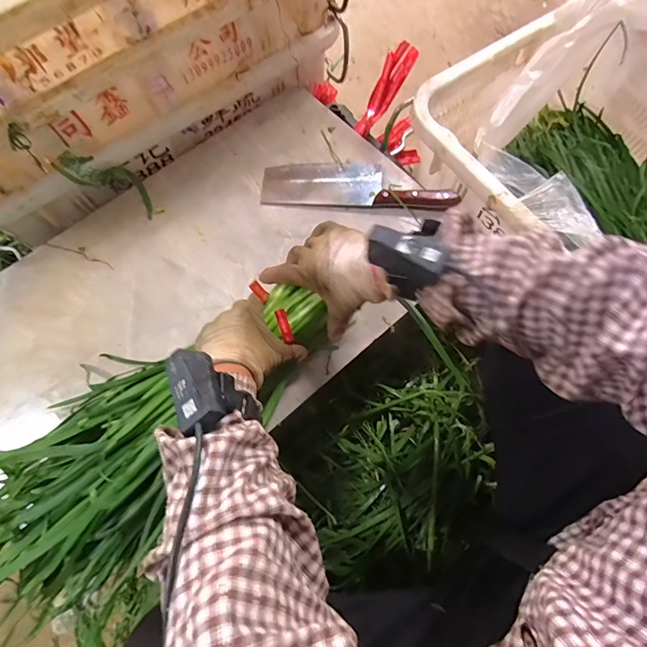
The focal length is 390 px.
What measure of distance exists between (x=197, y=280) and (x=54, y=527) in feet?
1.049

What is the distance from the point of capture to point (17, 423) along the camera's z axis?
47.6 cm

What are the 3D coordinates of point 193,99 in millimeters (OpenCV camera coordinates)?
(-200, -345, 601)

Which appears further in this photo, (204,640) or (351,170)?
(351,170)

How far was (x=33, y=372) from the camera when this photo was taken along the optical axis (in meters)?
0.501

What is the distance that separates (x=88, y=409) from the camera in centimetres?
47.3

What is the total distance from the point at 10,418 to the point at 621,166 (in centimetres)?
109.6

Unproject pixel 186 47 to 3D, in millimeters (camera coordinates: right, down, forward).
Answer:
(-187, -376, 530)

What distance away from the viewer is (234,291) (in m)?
0.536

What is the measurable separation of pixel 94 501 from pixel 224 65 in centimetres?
60.6

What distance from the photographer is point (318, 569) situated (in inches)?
11.34

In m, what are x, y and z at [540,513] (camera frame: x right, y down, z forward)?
(0.313, 0.275, 0.563)

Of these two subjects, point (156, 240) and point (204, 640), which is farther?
point (156, 240)

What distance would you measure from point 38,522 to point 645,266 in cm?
58.1

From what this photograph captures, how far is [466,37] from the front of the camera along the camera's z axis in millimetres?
1220

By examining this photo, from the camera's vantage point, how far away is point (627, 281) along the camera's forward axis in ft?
0.891

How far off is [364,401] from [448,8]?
4.355 ft

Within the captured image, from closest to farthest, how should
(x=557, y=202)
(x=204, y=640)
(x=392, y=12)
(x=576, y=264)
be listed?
(x=204, y=640)
(x=576, y=264)
(x=557, y=202)
(x=392, y=12)

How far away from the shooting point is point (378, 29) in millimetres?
1208

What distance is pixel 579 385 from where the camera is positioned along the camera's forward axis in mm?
303

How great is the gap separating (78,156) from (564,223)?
66.4 cm

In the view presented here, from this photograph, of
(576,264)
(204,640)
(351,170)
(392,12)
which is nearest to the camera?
(204,640)
